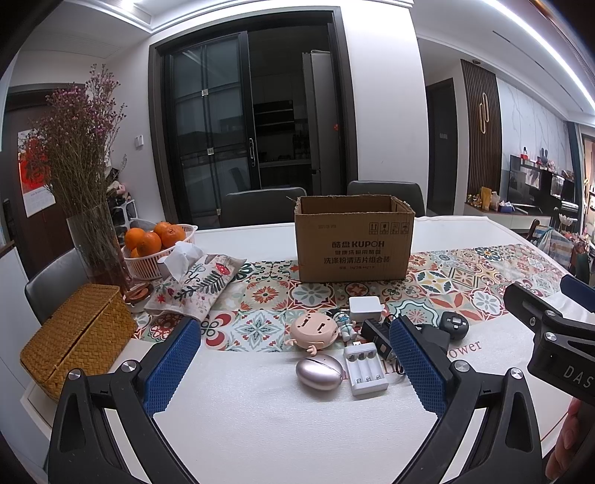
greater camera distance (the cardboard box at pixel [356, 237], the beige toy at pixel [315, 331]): cardboard box
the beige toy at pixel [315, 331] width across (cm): 6.5
